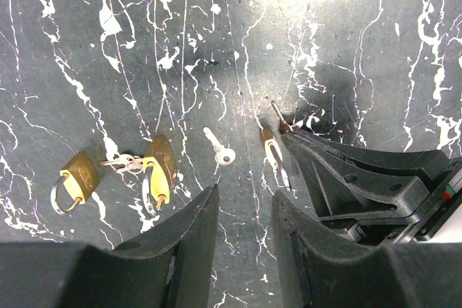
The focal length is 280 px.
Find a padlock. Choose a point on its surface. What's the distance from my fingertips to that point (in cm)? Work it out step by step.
Where the fingertips would meet: at (243, 189), depth ≈ 14.9 cm
Padlock: at (79, 179), depth ≈ 24.1 cm
Ahead = object depth - fingertip depth = 24.1 - 14.9 = 9.2 cm
Right of the fingertips ≈ -14.4 cm
Down from the fingertips ≈ 0.2 cm
Total distance = √(ahead² + right² + down²) = √(9.2² + (-14.4)² + 0.2²) = 17.1 cm
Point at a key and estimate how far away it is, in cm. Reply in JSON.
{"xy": [225, 154], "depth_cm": 26.4}
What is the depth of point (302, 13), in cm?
20.8
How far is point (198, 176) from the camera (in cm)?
27.6
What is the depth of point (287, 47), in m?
0.220
